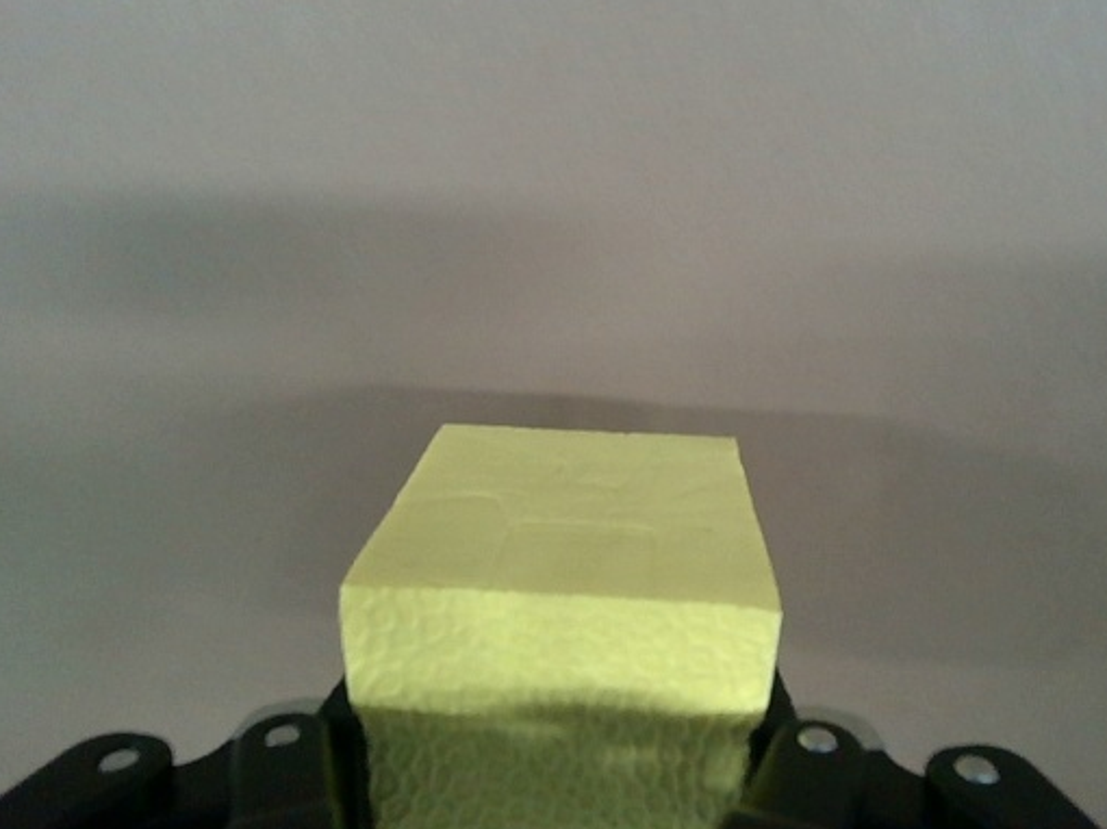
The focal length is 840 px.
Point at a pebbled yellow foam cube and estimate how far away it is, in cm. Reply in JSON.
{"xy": [558, 606], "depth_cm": 11.6}
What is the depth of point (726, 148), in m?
0.202
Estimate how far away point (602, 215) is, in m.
0.209
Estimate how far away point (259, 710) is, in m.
0.266
